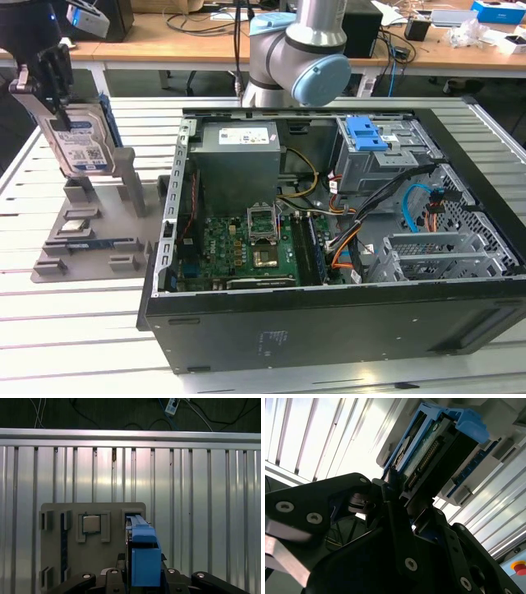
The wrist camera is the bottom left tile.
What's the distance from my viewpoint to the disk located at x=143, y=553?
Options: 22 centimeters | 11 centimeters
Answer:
11 centimeters
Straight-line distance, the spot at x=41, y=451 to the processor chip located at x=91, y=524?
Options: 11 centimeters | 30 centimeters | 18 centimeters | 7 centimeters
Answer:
18 centimeters
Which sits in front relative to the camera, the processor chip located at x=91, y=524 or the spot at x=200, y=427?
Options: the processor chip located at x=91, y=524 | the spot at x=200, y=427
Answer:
the processor chip located at x=91, y=524
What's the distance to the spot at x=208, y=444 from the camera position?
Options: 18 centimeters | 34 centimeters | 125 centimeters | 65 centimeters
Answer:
34 centimeters
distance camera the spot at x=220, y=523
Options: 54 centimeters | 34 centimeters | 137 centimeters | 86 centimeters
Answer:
34 centimeters
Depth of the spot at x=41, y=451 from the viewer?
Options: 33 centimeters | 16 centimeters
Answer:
33 centimeters
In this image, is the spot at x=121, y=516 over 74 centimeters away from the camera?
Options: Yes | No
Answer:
No
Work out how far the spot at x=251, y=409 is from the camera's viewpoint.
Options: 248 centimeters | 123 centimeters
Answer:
123 centimeters
